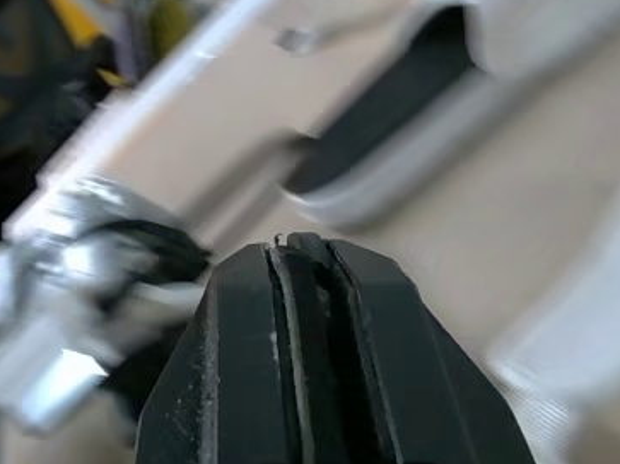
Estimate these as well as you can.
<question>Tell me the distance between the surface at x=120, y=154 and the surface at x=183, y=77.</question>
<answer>106mm.</answer>
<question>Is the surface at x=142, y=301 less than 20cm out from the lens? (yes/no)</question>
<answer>No.</answer>
